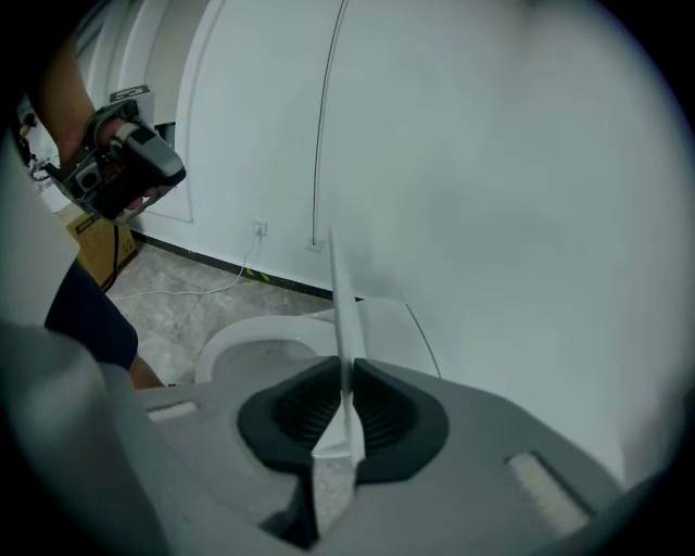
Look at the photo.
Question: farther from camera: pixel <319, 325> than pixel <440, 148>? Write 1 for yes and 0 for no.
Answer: 0

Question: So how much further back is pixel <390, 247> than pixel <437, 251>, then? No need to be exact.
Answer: 0.16 m

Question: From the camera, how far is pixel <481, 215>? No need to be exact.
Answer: 0.54 m

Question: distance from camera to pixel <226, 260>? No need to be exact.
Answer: 1.02 m

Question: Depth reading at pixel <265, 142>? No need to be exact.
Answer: 0.60 m

